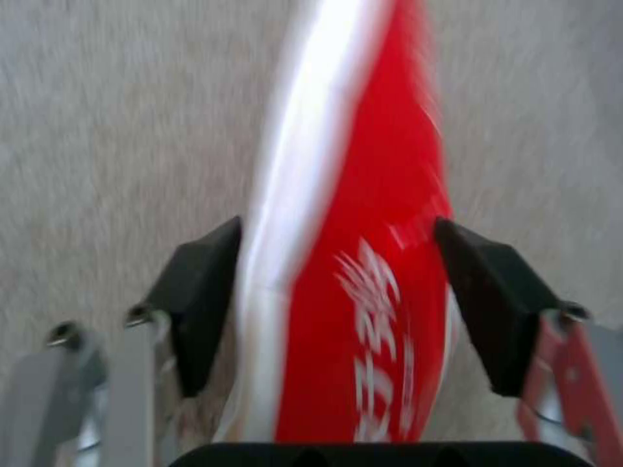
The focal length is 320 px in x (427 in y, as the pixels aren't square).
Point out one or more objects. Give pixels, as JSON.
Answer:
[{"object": "red-and-white packet", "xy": [363, 274]}]

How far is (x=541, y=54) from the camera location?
0.661 feet

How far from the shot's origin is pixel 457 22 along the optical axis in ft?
0.630

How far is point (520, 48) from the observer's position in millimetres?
198

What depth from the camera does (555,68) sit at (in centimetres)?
20.0

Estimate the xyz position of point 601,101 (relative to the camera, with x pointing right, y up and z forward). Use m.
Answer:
(0.186, 0.064, 0.201)

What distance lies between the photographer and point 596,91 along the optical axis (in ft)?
0.666

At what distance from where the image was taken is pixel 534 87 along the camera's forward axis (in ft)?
0.625

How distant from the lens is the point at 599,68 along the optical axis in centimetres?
21.0

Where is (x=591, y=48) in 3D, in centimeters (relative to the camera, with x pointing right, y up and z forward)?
(19.2, 9.6, 21.5)

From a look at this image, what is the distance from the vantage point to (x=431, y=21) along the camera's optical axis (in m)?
0.185
